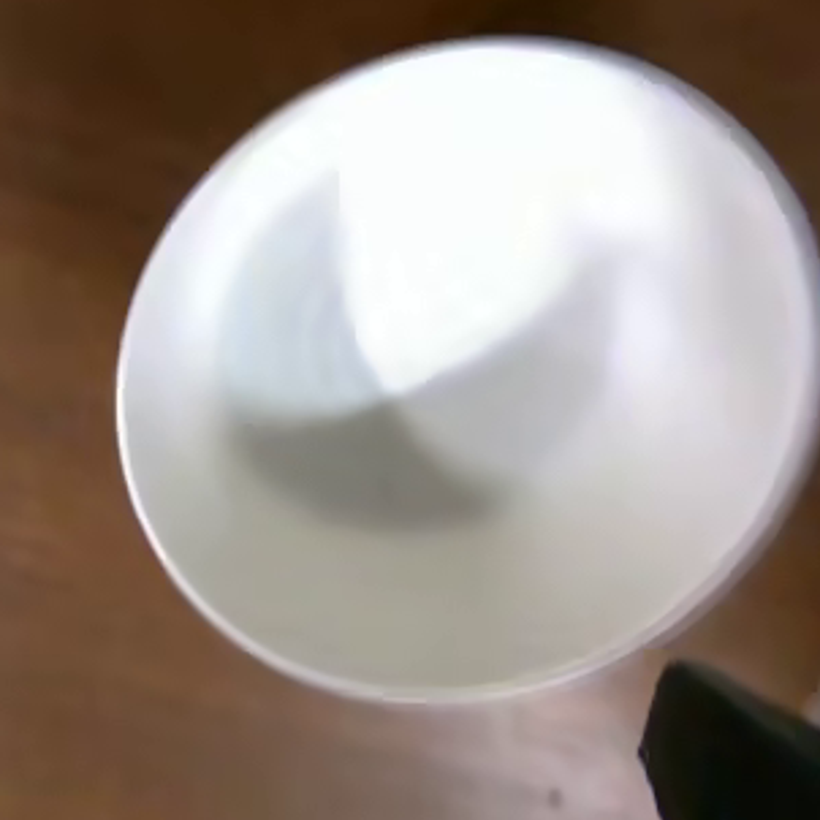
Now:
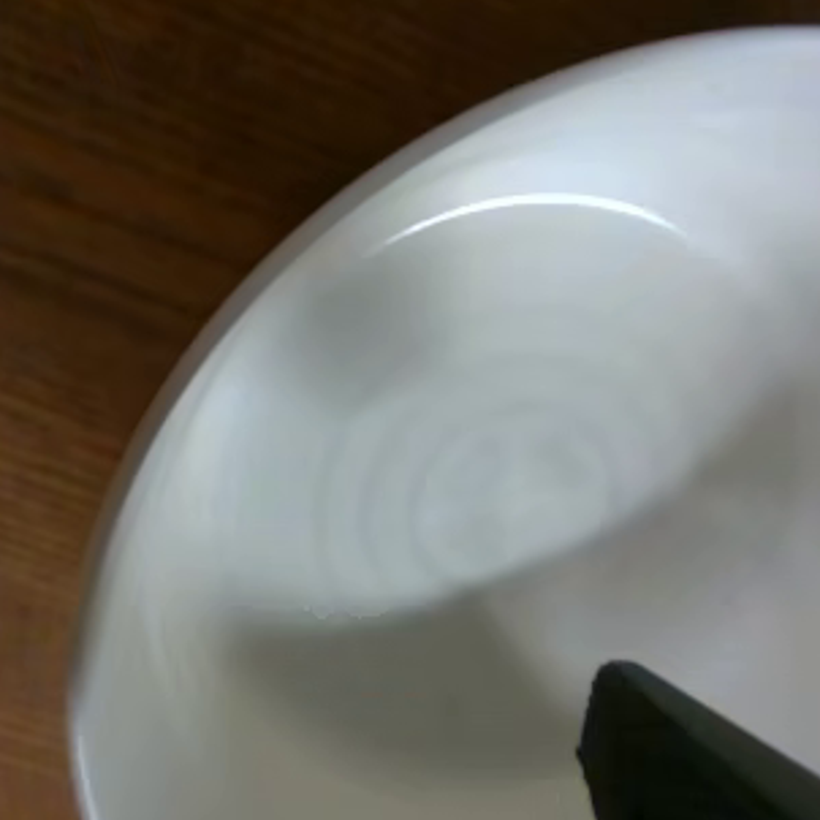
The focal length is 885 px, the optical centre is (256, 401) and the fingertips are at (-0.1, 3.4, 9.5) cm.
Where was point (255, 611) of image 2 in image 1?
[249, 416]
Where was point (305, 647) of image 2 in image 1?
[284, 439]
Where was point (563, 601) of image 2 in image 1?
[458, 409]
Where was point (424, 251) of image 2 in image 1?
[344, 173]
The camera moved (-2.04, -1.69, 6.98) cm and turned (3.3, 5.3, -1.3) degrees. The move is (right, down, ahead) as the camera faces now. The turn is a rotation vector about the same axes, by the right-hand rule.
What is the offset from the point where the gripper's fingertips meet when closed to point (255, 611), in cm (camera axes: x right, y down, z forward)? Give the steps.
In image 1: (249, 416)
Lens distortion: small
Without the rotation = (249, 416) rotated by (-3.3, -5.3, 1.3) degrees = (166, 466)
Parallax in y = 466 - 611 = -145 px
Pixels from centre = 466 - 401 = 65 px
Depth = (focal length * move down - pixels from centre * move ahead) / parallax = (885 * (-1.69) - 65 * 6.98) / (-145) = (-1495.65 - 453.7) / (-145) = -1949.35 / (-145) = 13.4 cm
Right of the camera = (x - centre x) * depth / focal length = (255 - 256) * 13.4 / 885 = 0.0 cm
Down from the camera = (y - centre y) * depth / focal length = (611 - 401) * 13.4 / 885 = 3.2 cm
Offset = (right, down, depth) - fingertips = (0.0, 3.2, 13.4) - (-0.1, 3.4, 9.5) = (0.1, -0.2, 3.9) cm
Is that point where the fingertips would close? no
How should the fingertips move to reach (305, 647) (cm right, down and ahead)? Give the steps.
In image 1: (284, 439)
Lens distortion: small
Without the rotation = (284, 439) rotated by (-3.3, -5.3, 1.3) degrees = (201, 490)
Parallax in y = 490 - 647 = -157 px
Pixels from centre = 490 - 401 = 89 px
Depth = (focal length * move down - pixels from centre * move ahead) / parallax = (885 * (-1.69) - 89 * 6.98) / (-157) = (-1495.65 - 621.22) / (-157) = -2116.87 / (-157) = 13.5 cm
Right of the camera = (x - centre x) * depth / focal length = (305 - 256) * 13.5 / 885 = 0.7 cm
Down from the camera = (y - centre y) * depth / focal length = (647 - 401) * 13.5 / 885 = 3.8 cm
Offset = (right, down, depth) - fingertips = (0.7, 3.8, 13.5) - (-0.1, 3.4, 9.5) = (0.8, 0.4, 4.0) cm
Is that point where the fingertips would close? no
